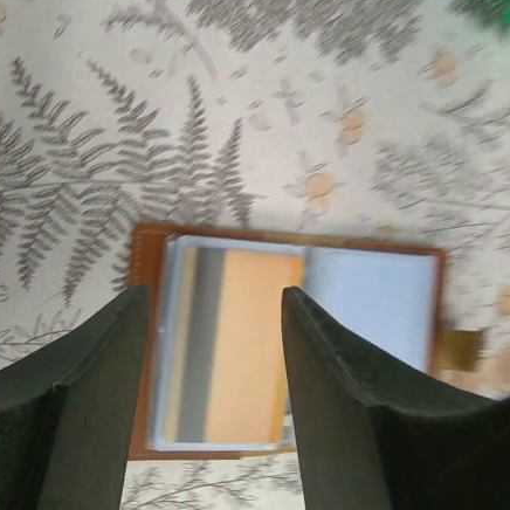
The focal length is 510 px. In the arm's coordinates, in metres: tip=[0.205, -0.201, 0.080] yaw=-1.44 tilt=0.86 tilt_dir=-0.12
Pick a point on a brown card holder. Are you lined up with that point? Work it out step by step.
Brown card holder: at (150, 235)
Spot straight below the gripper: (173, 271)
Error right in the picture: about -0.008 m
Error up in the picture: about 0.015 m
Picture right, in the arm's axes = (cos(yaw), sin(yaw)) = (cos(-1.44), sin(-1.44)) = (0.130, -0.991)
Picture up, in the arm's axes = (-sin(yaw), cos(yaw)) = (0.991, 0.130)
Move = error right * picture right + error up * picture up = -0.008 * (0.130, -0.991) + 0.015 * (0.991, 0.130) = (0.014, 0.010) m
Goal = tip + move = (0.205, -0.201) + (0.014, 0.010) = (0.219, -0.191) m
Distance to move = sqrt(0.014^2 + 0.010^2) = 0.017 m
Lined up (within 0.02 m)? 0.017 < 0.02, so yes
